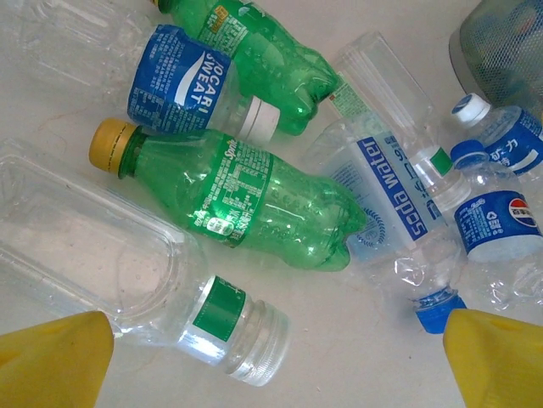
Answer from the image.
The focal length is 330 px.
Query: What's the tool-frame vertical offset between the gripper's line and the green bottle seen at [223, 189]? Report lengths in cm.
Result: up by 0.4
Query: What is the Euclidean distance from the gripper fingertips to the green label seen at [217, 318]? Report lengths in cm. Leave out the unit.
Result: 7.1
Query: the yellow cap seen at [114, 132] less than 11cm from the end effector fingertips
True or false?
Result: false
Query: Horizontal alignment with the green bottle seen at [223, 189] requires moving which way, left or right?
Result: left
Query: Do I correct left or right to get aligned with the blue cap seen at [470, 146]?
Result: right
